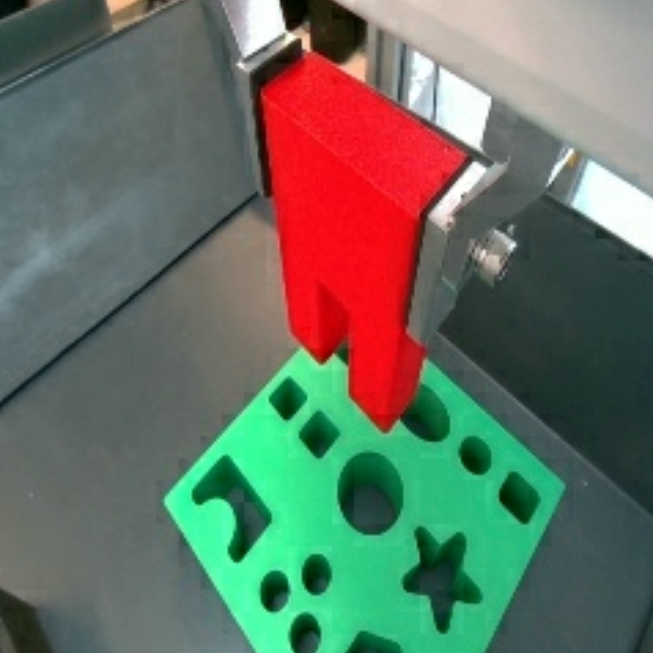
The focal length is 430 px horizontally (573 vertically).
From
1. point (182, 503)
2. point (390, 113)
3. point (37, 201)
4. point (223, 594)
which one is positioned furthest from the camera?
point (37, 201)

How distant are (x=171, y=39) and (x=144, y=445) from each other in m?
0.40

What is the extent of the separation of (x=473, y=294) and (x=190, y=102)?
16.17 inches

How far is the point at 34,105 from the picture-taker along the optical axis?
485 millimetres

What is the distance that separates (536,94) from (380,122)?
6.5 cm

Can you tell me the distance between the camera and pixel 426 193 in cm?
11.4

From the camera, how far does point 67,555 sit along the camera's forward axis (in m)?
0.38

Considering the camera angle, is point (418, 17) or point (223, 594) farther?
point (223, 594)

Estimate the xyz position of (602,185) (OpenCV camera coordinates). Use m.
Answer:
(0.485, -0.187, 0.749)

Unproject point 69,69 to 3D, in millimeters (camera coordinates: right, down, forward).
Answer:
(-306, -230, 504)

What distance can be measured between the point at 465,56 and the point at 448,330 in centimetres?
41.9

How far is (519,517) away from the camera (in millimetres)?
370

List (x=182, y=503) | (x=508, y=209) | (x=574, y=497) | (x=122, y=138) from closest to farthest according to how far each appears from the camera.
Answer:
1. (x=508, y=209)
2. (x=182, y=503)
3. (x=574, y=497)
4. (x=122, y=138)

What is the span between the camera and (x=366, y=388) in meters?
0.18

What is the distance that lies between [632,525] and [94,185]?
24.52 inches

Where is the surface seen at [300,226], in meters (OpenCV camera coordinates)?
(-0.009, -0.027, 0.155)

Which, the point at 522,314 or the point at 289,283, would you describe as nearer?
the point at 289,283

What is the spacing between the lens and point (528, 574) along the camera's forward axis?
0.36 metres

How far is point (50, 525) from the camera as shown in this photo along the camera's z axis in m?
0.39

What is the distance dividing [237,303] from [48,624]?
292mm

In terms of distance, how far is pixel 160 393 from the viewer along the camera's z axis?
45.7cm

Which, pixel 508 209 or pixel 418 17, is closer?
pixel 418 17

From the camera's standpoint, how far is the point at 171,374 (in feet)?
1.54
